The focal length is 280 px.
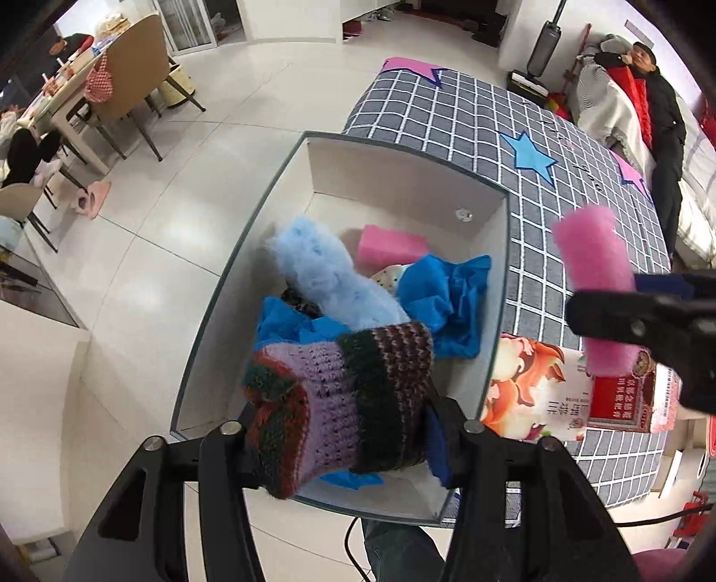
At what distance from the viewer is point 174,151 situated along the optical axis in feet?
3.541

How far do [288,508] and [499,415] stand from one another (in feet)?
2.863

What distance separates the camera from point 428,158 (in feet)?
0.713

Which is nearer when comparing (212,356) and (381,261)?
(212,356)

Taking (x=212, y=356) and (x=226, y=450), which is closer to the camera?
(x=226, y=450)

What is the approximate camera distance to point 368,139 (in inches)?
8.73

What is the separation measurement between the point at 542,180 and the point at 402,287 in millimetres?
346

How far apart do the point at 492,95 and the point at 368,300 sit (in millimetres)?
543

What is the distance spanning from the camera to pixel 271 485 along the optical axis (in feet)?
0.209

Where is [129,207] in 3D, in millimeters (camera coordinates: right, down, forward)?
(-1136, -502, 995)

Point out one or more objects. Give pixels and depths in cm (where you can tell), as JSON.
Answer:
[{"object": "white open box", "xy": [403, 166], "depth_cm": 23.6}, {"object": "pink sponge", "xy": [389, 244], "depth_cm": 26.5}, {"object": "sofa", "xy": [693, 179]}]

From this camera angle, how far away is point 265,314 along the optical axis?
18.9 cm

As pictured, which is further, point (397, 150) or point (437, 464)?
point (397, 150)

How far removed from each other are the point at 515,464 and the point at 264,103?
1.676 metres

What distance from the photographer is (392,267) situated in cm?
25.1

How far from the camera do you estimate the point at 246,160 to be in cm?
103.6

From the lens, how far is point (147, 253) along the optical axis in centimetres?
92.7

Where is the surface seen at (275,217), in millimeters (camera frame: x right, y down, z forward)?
(-68, -78, 231)
